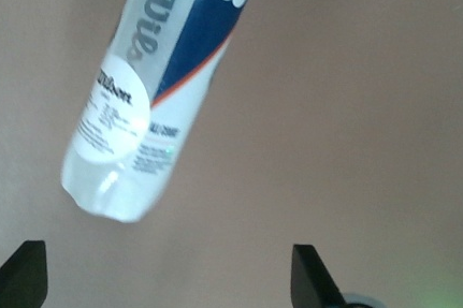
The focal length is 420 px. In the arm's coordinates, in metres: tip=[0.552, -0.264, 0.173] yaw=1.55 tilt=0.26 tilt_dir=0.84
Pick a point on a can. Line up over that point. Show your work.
Can: pixel (160, 53)
Spot straight below the gripper: (144, 164)
Gap right in the picture ~ 0.013 m
Gap up in the picture ~ 0.072 m
Picture right, in the arm's axes = (cos(yaw), sin(yaw)) = (cos(1.55), sin(1.55)) = (0.021, 1.000)
Picture up, in the arm's axes = (-sin(yaw), cos(yaw)) = (-1.000, 0.021)
Move = gap right * picture right + gap up * picture up = 0.013 * (0.021, 1.000) + 0.072 * (-1.000, 0.021) = (-0.072, 0.015) m
Target = tip + move = (0.552, -0.264) + (-0.072, 0.015) = (0.480, -0.249) m
Length of the move = sqrt((-0.072)**2 + 0.015**2) = 0.074 m
Lined up to begin with (within 0.02 m)? 0.074 >= 0.02, so no
